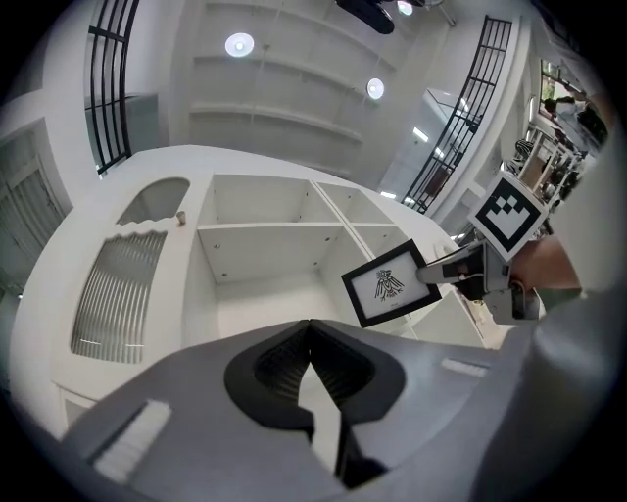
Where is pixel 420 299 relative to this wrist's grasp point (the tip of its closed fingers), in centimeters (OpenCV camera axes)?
(17.2, 3.0, 9.4)

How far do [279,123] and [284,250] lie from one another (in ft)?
12.873

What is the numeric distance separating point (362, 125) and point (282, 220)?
413.9cm

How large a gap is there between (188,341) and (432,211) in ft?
14.308

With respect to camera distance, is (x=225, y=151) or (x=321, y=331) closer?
(x=321, y=331)

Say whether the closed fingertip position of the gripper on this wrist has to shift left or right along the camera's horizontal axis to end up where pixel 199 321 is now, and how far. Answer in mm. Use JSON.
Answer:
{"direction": "left", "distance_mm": 208}

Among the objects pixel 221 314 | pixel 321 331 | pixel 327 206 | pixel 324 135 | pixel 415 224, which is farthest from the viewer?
pixel 324 135

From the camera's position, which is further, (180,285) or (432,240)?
(432,240)

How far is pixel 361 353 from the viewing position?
0.201ft

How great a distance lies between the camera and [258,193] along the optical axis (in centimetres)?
56.1

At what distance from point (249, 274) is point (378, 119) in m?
4.687

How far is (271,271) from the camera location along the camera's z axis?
0.476 m

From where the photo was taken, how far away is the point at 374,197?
1.534 m

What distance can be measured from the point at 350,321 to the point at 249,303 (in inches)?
12.74

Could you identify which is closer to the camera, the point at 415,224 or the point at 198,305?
the point at 198,305

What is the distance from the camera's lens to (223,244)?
1.064ft

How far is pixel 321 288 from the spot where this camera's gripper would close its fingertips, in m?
0.444

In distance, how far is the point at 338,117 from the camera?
2.928m

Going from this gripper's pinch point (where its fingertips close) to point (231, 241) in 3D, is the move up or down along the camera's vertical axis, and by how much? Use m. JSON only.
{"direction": "up", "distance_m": 0.071}

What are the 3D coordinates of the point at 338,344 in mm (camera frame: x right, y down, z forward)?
(16, 55, 75)

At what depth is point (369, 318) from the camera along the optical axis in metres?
0.252

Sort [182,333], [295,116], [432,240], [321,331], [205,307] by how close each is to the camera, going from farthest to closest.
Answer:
[295,116] > [432,240] > [205,307] > [182,333] > [321,331]

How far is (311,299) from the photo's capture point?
50.1 cm

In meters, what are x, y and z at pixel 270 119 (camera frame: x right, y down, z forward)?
(-0.939, -3.040, 2.733)

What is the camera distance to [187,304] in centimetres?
17.9

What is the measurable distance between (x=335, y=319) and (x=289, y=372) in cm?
43.6

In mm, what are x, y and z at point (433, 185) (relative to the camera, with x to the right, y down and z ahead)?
(3299, -1710, 3140)
